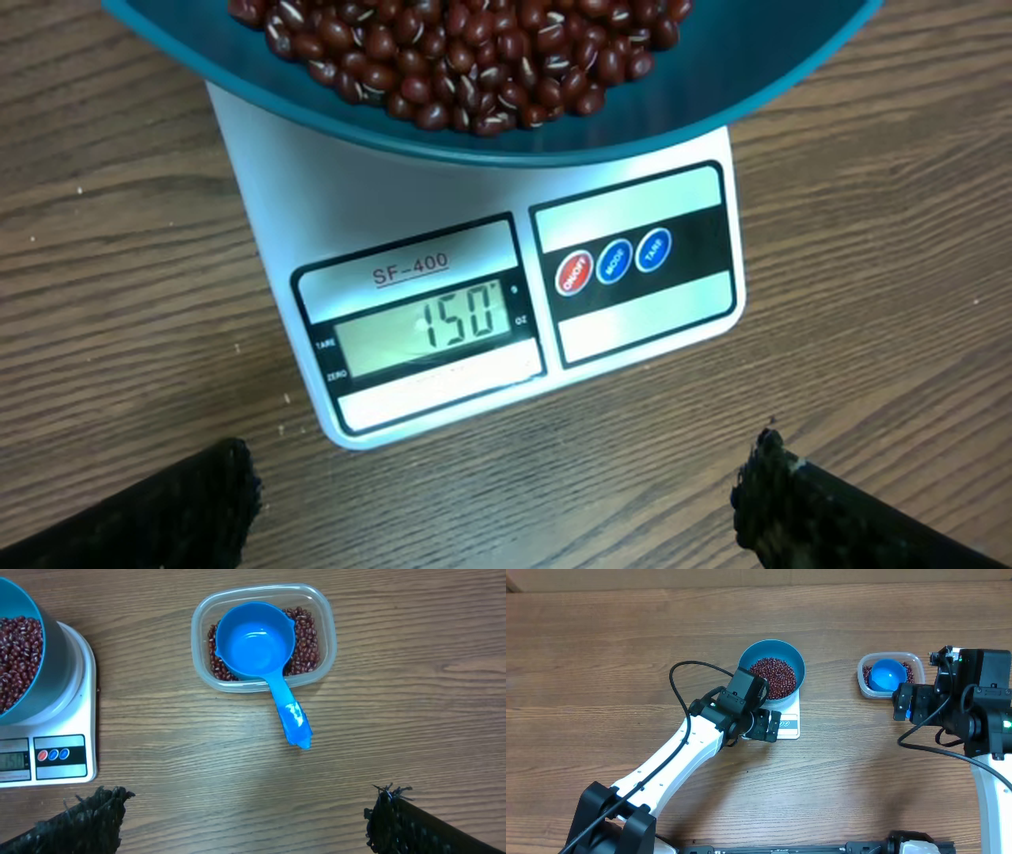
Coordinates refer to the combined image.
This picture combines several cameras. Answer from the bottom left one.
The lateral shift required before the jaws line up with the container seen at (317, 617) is 7.8 cm to the right.
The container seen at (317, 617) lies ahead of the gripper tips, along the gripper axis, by 25.3 cm.
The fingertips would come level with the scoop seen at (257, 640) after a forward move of 26.3 cm.
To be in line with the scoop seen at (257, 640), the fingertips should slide 0.7 cm to the right.
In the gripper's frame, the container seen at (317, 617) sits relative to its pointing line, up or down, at 4.5 cm up.
